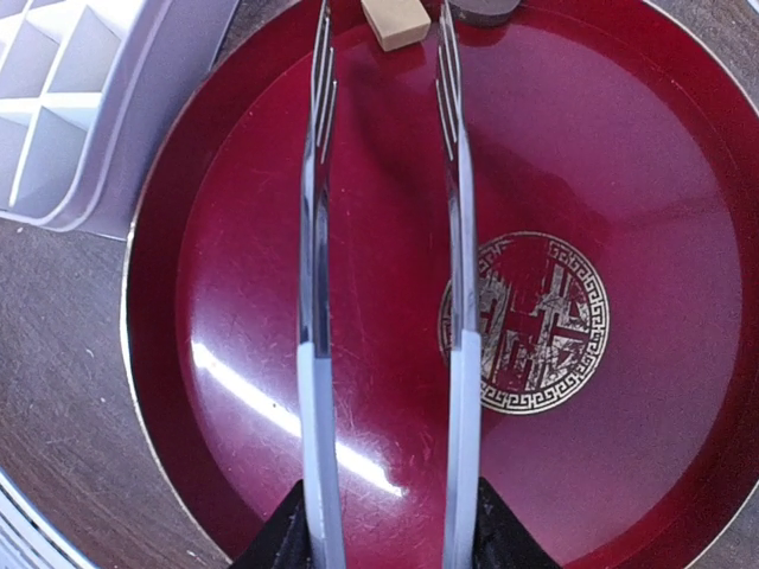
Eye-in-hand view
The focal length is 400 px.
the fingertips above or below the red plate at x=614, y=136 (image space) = below
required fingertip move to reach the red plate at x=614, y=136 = 3.7 inches right / 3.4 inches up / 3.7 inches forward
